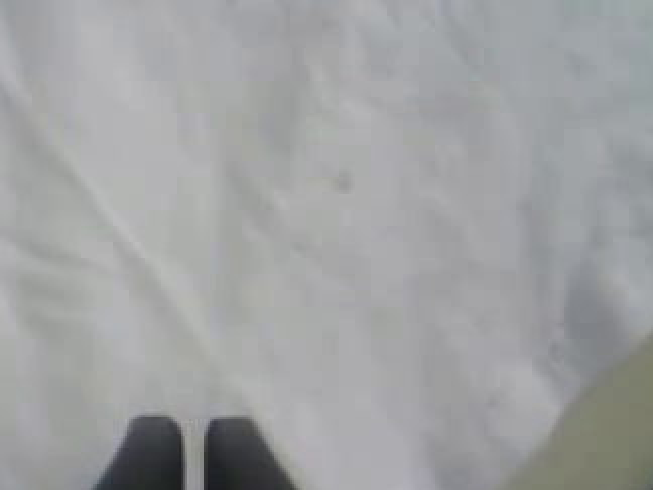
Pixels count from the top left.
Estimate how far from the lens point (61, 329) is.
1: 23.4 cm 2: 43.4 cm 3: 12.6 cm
1
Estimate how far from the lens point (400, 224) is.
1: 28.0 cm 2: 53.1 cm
1
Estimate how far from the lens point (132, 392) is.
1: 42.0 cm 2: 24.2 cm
2
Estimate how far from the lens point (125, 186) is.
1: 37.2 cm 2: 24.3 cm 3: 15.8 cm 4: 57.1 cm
2
